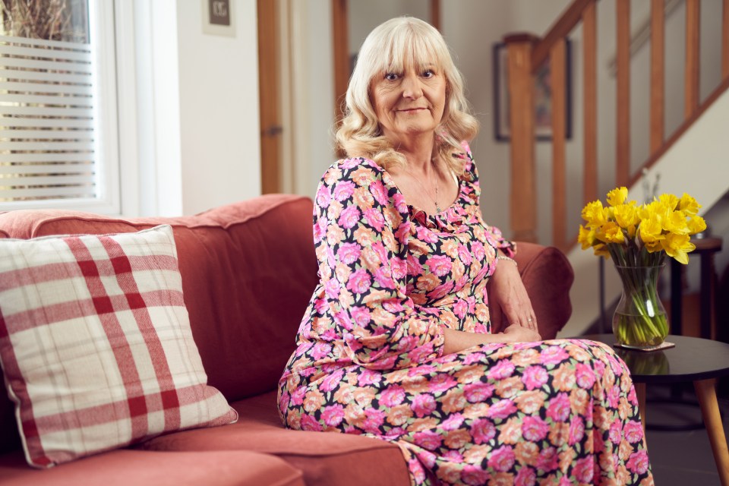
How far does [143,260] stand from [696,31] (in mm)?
2642

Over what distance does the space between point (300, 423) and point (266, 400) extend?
13.0 inches

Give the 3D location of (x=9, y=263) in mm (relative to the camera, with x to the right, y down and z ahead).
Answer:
(-682, 40, 1561)

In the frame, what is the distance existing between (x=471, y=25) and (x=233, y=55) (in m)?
2.46

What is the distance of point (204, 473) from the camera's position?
1.38m

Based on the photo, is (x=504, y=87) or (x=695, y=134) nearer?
(x=695, y=134)

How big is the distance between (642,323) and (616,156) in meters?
1.67

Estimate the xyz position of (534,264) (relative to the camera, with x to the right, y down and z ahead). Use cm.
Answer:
(48, 6, 230)

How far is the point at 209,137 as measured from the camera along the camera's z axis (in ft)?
9.00

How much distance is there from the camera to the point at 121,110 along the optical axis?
2686mm

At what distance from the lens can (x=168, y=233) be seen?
6.12ft

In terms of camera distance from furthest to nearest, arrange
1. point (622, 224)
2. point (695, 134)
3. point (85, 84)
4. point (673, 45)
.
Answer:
point (673, 45)
point (695, 134)
point (85, 84)
point (622, 224)

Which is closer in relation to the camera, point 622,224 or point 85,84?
point 622,224

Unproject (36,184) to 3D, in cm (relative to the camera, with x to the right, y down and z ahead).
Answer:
(-100, -18, 249)

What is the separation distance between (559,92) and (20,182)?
2366 millimetres

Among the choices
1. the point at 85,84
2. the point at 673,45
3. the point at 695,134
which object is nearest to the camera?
the point at 85,84

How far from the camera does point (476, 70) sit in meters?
4.96

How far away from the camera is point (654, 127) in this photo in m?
3.52

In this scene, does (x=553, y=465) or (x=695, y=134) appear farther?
(x=695, y=134)

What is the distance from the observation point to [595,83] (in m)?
3.64

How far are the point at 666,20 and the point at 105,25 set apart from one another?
3059 mm

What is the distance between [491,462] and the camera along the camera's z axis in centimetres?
155

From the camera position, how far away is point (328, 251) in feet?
5.81
